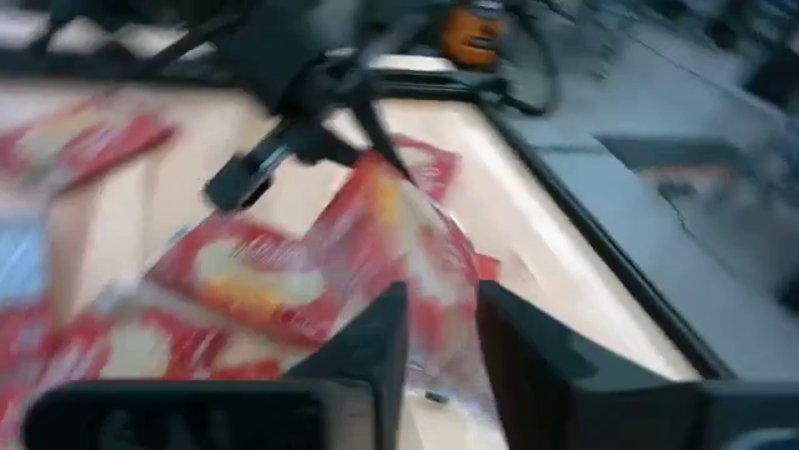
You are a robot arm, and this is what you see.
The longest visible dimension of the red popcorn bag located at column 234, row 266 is 159mm.
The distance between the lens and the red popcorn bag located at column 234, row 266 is 350mm.
